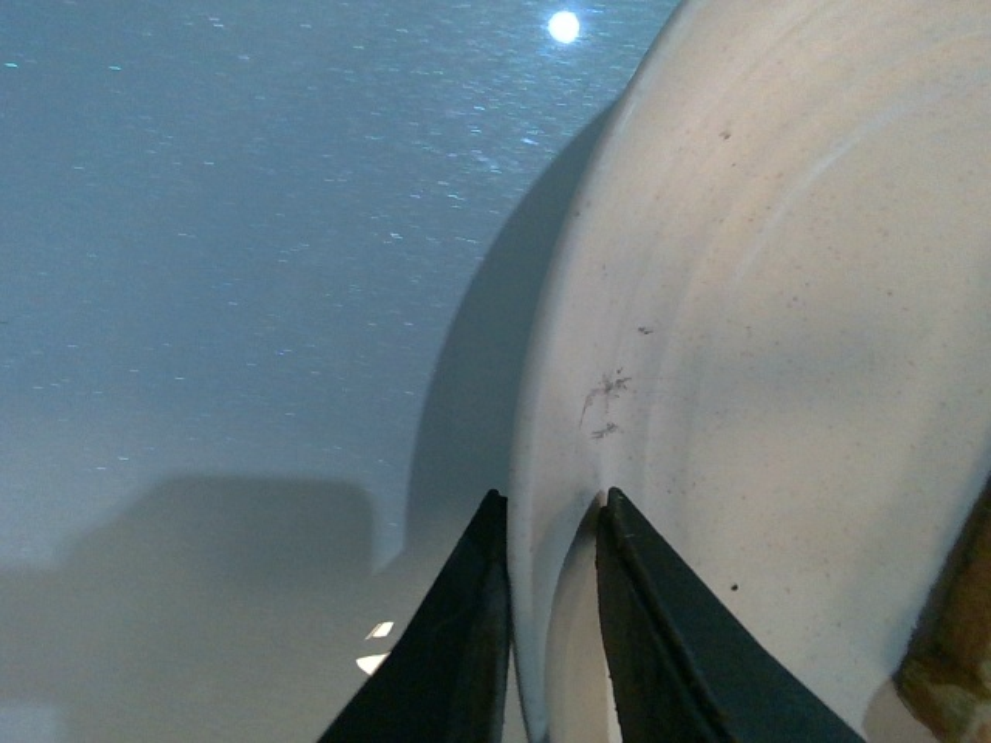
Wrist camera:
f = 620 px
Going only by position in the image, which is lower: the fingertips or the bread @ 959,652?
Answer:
the bread @ 959,652
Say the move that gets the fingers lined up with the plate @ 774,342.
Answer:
right by 4.0 centimetres, up by 2.1 centimetres
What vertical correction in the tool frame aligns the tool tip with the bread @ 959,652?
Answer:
down by 3.5 centimetres
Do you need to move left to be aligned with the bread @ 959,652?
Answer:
no
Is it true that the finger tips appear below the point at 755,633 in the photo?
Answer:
no
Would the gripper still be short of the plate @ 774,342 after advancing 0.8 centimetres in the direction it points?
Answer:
yes
